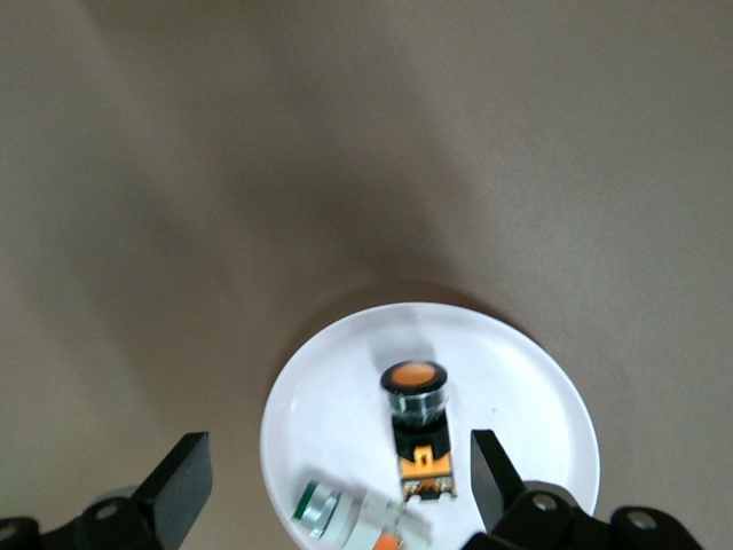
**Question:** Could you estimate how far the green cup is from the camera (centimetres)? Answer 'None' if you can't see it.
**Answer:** None

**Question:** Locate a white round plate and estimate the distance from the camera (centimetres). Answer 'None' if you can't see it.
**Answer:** (x=550, y=401), 23.5 centimetres

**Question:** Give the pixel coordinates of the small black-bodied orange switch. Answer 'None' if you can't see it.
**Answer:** (x=418, y=425)

